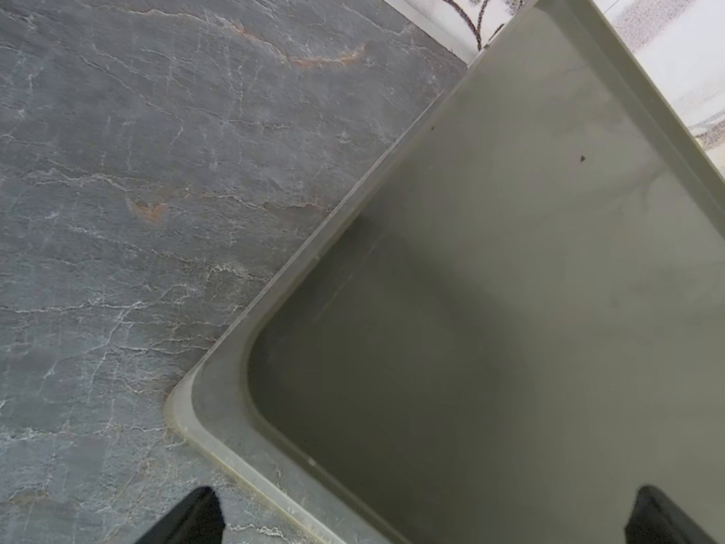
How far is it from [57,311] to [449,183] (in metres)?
0.23

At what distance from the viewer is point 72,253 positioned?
10.75 inches

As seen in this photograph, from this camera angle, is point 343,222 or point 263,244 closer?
point 343,222

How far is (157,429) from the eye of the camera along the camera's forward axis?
271 millimetres

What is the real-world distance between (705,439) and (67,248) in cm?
31.2

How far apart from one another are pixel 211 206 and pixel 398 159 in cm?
21.4

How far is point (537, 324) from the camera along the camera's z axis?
13.3 centimetres

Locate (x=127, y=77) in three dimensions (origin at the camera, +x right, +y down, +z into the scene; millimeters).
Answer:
(-146, -115, 307)

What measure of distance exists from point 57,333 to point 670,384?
0.940ft

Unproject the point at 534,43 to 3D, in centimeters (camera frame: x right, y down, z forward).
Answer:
(6.5, -8.0, 16.3)

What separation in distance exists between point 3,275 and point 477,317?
251mm

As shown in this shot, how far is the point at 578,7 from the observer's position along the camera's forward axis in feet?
0.57

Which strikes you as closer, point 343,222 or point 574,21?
point 343,222

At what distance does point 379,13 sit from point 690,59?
0.32m

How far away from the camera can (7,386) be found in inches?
9.84

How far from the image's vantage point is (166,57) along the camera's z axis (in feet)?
1.05

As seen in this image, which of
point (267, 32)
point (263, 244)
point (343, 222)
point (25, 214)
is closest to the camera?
point (343, 222)

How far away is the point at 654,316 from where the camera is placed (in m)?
0.16

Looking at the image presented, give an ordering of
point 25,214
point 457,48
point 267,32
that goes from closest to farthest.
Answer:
point 25,214
point 267,32
point 457,48

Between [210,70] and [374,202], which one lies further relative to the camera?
[210,70]

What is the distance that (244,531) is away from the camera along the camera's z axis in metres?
0.28

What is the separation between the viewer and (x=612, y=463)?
133mm

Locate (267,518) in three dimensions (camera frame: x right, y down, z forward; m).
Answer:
(-0.052, 0.132, 0.282)
